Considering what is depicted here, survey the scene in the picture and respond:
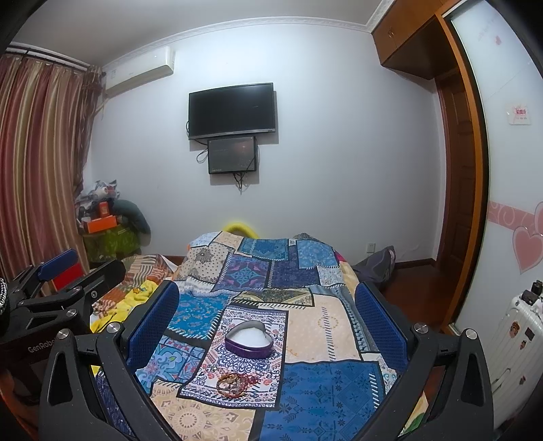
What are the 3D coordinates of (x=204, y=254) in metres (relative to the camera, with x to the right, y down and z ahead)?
(-0.274, 0.139, 0.927)

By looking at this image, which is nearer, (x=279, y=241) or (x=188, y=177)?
(x=279, y=241)

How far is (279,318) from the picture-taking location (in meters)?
0.51

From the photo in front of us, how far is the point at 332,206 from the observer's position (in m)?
1.72

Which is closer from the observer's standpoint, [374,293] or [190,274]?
[374,293]

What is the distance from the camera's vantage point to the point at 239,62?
4.776 ft

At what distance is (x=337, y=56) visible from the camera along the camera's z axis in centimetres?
137.5

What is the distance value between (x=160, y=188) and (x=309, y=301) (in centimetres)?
172.5

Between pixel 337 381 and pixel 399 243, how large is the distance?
1905mm

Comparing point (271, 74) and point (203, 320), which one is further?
point (271, 74)

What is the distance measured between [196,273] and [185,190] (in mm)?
1151

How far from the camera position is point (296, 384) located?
0.28 meters

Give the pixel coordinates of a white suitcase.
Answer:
(516, 332)

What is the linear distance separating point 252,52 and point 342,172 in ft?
4.50

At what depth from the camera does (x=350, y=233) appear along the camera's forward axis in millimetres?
1769

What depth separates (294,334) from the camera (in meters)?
0.45

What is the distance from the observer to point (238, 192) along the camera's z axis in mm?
1741

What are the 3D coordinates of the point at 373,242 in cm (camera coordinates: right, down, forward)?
(101.9, 16.7, 177.6)
